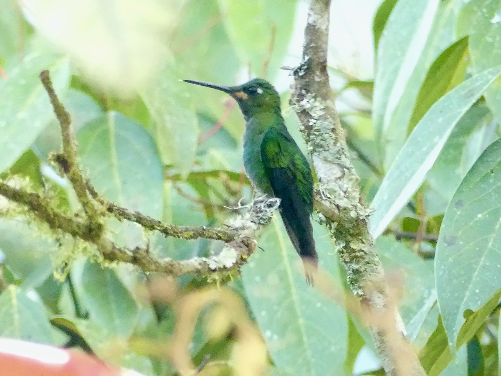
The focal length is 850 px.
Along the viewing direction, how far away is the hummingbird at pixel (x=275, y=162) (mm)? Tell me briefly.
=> 399 mm, roughly.
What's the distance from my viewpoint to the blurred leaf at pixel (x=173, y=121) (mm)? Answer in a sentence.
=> Its depth is about 411 mm.
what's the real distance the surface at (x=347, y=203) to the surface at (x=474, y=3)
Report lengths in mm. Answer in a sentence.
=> My estimate is 117 mm.
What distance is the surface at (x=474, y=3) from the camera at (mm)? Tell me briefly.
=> Roughly 399 mm from the viewpoint.
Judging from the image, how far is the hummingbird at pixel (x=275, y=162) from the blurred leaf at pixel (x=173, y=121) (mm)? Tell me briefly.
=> Roughly 54 mm.
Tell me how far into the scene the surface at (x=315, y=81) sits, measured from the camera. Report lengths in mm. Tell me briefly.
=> Estimated at 378 mm.
